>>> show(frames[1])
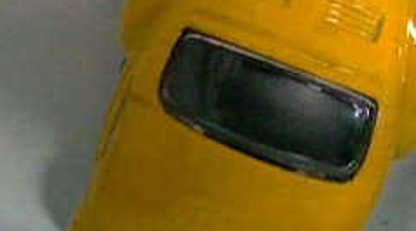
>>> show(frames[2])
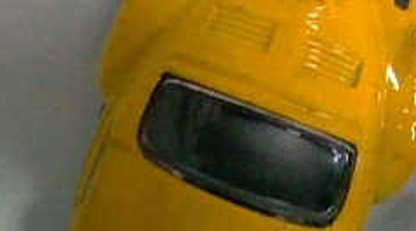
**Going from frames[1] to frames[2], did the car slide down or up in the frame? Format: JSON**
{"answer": "down"}

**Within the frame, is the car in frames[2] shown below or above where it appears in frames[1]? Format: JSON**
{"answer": "below"}

